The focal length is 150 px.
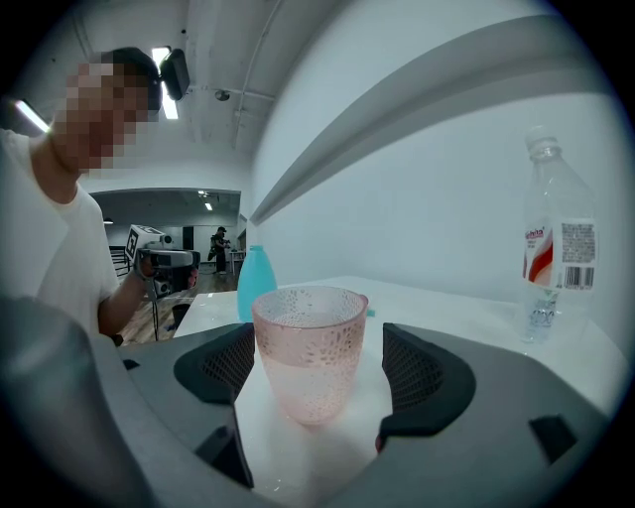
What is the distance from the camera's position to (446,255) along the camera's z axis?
1.224 ft

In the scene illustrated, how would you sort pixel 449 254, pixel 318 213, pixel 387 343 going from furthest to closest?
pixel 318 213 → pixel 449 254 → pixel 387 343

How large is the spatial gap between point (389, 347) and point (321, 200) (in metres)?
0.980

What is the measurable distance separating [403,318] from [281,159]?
1.491 meters

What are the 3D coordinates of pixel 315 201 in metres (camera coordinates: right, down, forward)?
(0.004, -0.366, 1.048)

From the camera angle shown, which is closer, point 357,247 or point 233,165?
point 357,247

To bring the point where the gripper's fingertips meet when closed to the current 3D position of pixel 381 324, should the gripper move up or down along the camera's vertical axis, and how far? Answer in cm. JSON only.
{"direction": "down", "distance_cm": 7.2}

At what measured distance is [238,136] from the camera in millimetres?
2530

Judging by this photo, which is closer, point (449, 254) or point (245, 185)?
point (449, 254)

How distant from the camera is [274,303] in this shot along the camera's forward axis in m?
0.096

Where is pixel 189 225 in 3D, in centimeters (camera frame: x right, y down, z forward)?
(-450.0, -96.2, 440.2)

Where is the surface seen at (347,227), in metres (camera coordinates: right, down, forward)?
(0.175, -0.130, 0.767)

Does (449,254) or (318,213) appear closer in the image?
(449,254)

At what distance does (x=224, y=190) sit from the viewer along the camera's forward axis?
9.758 ft

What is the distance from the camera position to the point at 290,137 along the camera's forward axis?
106.2 cm

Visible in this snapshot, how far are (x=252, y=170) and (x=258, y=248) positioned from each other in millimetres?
3374

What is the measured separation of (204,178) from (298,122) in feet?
9.799

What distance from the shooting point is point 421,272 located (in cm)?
44.7

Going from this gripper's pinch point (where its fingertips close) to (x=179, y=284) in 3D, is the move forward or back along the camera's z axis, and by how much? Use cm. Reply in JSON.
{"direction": "forward", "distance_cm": 14.5}

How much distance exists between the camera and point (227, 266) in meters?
4.656

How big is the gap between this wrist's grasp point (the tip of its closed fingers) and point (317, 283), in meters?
0.436

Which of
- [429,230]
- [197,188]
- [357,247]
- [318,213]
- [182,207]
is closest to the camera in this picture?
[429,230]

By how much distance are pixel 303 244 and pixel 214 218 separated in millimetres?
5240

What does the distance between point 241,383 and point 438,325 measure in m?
0.288

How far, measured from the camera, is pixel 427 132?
1.208 ft

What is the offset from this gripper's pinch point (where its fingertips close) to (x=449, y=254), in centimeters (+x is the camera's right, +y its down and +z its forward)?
(42.1, -4.7, 25.8)

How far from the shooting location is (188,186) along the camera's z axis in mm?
2521
